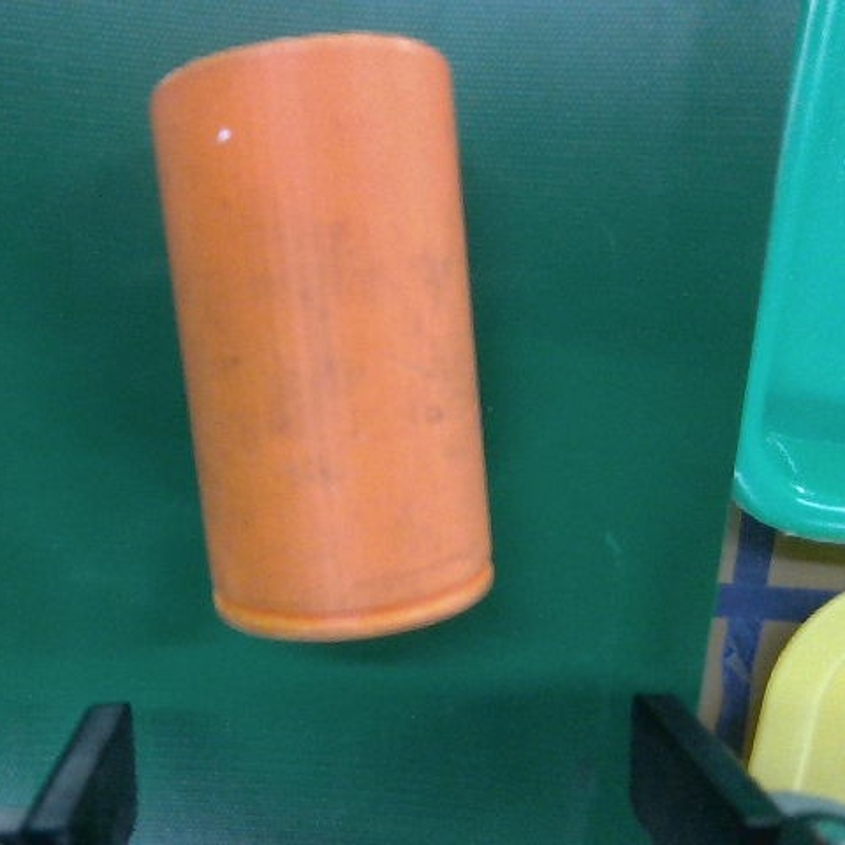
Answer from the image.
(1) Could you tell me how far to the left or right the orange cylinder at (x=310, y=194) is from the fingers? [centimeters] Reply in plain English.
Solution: Lining my fingers up with the orange cylinder at (x=310, y=194) takes a sideways move of 1.2 centimeters to the left.
